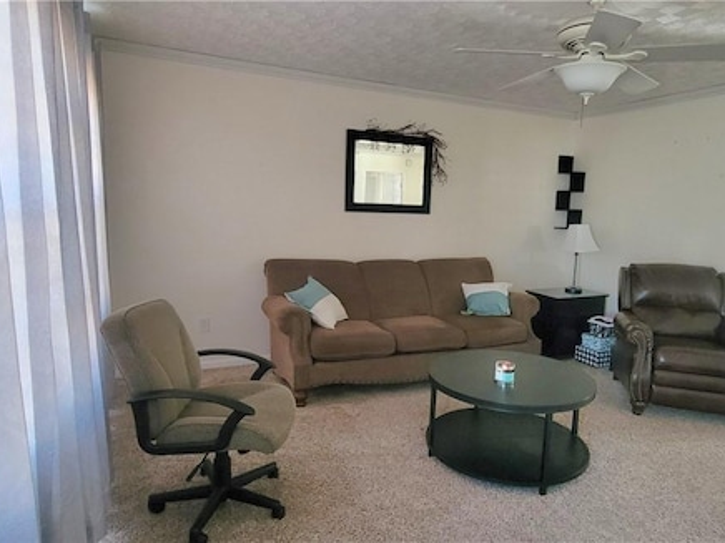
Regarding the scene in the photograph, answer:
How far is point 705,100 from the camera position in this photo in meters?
4.32

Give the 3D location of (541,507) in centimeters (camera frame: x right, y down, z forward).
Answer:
(82, 109, 232)

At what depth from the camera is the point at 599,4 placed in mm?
2564

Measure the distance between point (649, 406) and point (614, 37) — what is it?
2.59 m

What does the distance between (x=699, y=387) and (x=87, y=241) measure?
3818 millimetres

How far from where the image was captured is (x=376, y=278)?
4.18 metres

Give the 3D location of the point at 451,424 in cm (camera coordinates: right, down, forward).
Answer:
(53, 93, 299)

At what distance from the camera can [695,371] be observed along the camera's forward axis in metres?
3.41

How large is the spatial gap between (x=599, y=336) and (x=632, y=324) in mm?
954

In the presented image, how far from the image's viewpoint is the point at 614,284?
16.8ft

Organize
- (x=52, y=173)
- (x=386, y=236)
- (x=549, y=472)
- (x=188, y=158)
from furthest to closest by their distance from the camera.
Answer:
1. (x=386, y=236)
2. (x=188, y=158)
3. (x=549, y=472)
4. (x=52, y=173)

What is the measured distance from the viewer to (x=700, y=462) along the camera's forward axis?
2.85 metres

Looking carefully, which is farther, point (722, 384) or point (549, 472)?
point (722, 384)

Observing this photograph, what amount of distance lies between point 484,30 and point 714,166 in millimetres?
2622

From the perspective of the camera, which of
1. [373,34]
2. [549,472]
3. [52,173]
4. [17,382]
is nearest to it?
[17,382]

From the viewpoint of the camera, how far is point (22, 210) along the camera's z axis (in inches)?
47.8

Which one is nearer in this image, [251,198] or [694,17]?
[694,17]

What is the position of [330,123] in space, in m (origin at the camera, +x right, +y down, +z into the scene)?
(-0.29, -1.28, 4.18)

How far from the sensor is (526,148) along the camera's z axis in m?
5.19

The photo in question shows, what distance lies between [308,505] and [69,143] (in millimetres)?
1815

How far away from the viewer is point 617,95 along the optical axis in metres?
4.56

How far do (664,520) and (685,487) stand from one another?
0.40 m

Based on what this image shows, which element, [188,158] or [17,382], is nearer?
[17,382]
